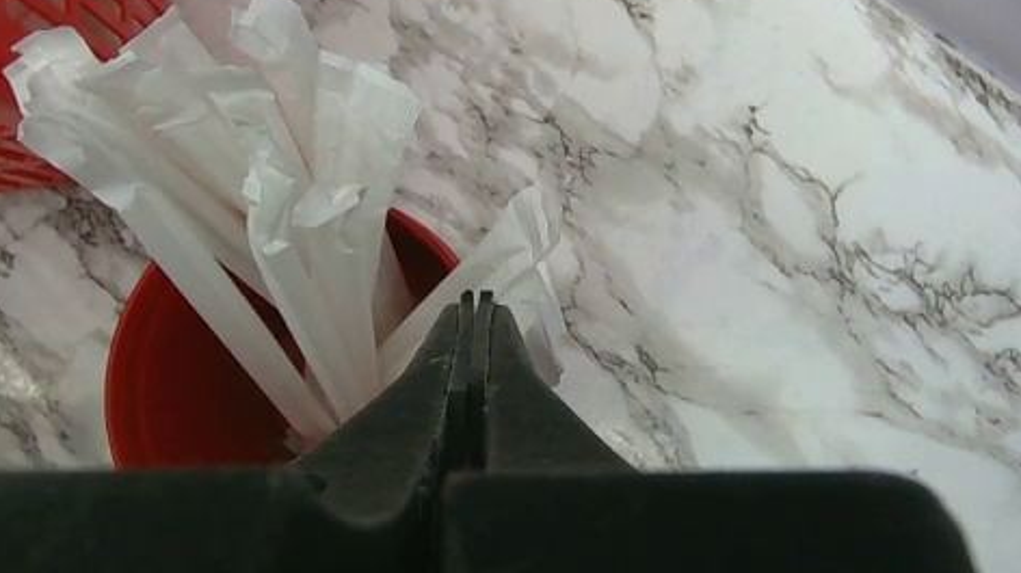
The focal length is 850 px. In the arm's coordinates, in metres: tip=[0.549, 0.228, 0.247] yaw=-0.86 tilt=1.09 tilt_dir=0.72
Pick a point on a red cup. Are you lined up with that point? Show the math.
Red cup: pixel (184, 405)
Spot straight below the gripper: (508, 374)
Offset right in the picture ≈ -0.093 m
Offset up in the picture ≈ -0.013 m
Picture right, in the arm's axes = (cos(yaw), sin(yaw)) = (cos(-0.86), sin(-0.86)) = (0.652, -0.758)
Picture up, in the arm's axes = (-sin(yaw), cos(yaw)) = (0.758, 0.652)
Move = offset right × picture right + offset up × picture up = -0.093 × (0.652, -0.758) + (-0.013) × (0.758, 0.652) = (-0.070, 0.062) m
Target = tip + move = (0.549, 0.228) + (-0.070, 0.062) = (0.479, 0.290) m
Distance to move = √((-0.070)² + 0.062²) = 0.094 m
Lined up (within 0.02 m)? 0.094 ≥ 0.02, so no
